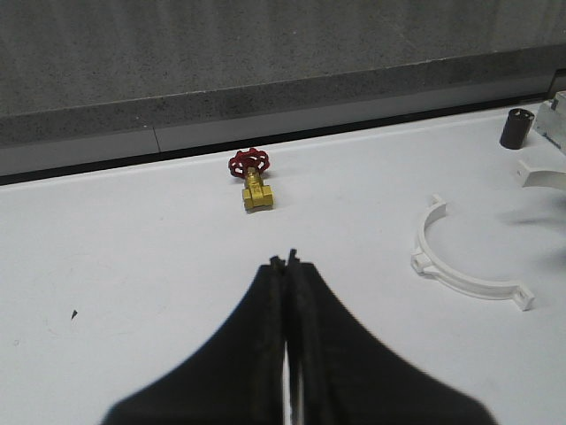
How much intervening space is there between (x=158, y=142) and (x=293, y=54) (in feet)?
0.747

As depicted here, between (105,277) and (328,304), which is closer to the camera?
(328,304)

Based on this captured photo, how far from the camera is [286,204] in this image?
0.525 m

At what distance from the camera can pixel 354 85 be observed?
58.7cm

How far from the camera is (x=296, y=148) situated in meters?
0.615

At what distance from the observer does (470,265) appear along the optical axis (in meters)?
0.444

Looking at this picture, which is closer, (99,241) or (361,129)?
(99,241)

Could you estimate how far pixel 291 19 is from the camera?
636mm

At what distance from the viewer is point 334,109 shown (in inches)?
24.17

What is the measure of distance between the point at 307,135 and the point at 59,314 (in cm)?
38.8

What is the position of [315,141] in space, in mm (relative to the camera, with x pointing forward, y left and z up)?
(626, -46, 75)

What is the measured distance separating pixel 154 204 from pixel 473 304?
371mm

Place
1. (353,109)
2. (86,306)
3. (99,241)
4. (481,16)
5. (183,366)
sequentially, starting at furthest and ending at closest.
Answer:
(481,16), (353,109), (99,241), (86,306), (183,366)

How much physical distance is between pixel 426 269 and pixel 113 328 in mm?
303

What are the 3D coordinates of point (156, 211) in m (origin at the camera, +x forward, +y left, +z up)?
(0.525, 0.153, -0.022)

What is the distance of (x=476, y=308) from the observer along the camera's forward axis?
405 mm

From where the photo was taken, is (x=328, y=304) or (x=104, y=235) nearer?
(x=328, y=304)

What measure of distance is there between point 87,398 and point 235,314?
333 millimetres

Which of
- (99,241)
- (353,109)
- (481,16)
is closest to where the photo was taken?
(99,241)

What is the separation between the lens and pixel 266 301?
10.0 cm

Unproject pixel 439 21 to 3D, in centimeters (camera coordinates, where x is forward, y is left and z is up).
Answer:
(70.4, -25.2, 27.5)

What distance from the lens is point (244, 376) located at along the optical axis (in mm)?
67

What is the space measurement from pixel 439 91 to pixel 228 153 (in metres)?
0.317
